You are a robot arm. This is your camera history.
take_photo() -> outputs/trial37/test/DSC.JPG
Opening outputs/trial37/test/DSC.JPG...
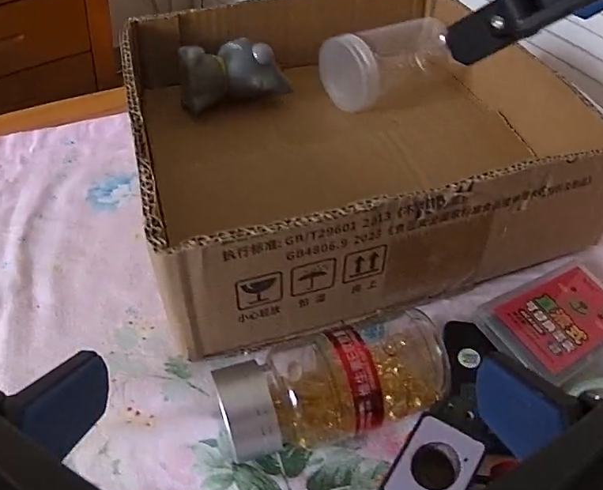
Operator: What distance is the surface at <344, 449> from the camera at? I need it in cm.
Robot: 24.2cm
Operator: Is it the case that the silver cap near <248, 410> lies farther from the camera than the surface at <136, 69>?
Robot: no
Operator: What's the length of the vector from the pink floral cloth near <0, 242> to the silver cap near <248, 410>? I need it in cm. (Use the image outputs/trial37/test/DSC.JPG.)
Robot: 20.4cm
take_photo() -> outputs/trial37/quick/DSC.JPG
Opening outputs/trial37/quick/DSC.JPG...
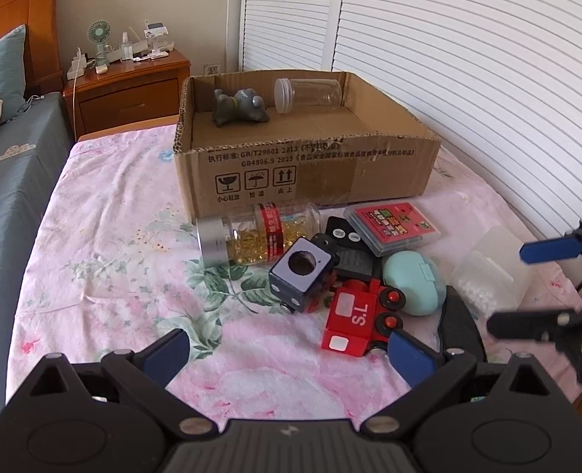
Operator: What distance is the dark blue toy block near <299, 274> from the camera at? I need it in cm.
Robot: 19.6cm
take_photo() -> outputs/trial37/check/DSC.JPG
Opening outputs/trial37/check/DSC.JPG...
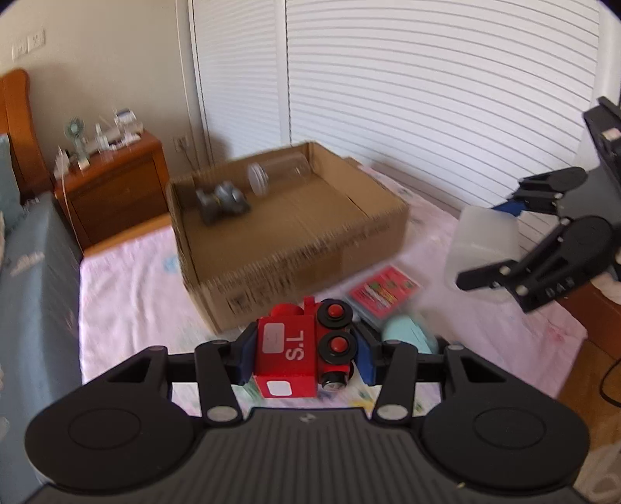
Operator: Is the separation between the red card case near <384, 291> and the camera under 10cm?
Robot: no
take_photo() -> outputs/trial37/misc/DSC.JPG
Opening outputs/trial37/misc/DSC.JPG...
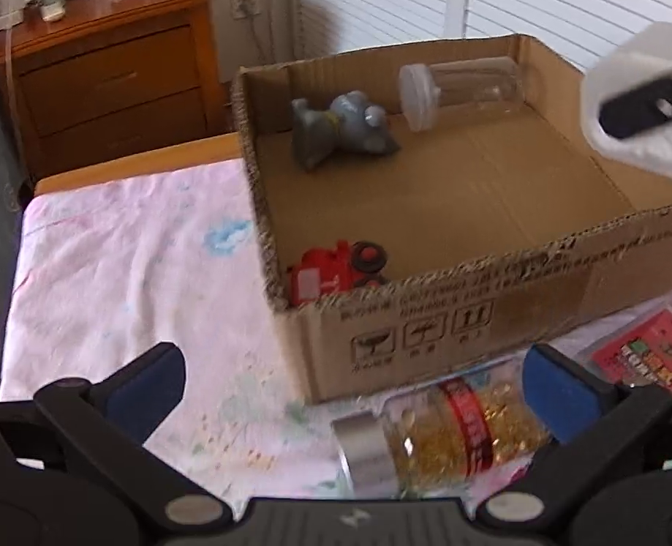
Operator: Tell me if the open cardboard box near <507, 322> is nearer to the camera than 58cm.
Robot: yes
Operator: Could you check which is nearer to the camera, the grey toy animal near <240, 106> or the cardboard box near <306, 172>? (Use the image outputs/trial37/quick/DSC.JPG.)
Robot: the cardboard box
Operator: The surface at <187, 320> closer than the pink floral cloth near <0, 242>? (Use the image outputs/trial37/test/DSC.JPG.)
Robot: yes
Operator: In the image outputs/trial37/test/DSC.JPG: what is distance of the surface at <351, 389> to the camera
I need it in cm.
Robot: 21.9cm
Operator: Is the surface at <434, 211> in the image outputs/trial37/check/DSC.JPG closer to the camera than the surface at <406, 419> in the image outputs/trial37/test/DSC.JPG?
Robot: no
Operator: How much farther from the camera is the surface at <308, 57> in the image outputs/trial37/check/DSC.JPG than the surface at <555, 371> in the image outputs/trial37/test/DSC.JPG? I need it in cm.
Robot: 37.5cm
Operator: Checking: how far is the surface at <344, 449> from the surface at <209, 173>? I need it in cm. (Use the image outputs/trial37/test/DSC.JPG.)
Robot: 18.6cm
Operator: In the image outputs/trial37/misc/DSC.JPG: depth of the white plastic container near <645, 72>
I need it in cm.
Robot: 17.5cm
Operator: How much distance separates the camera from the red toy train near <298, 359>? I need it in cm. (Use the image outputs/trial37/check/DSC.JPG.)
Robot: 12.3cm
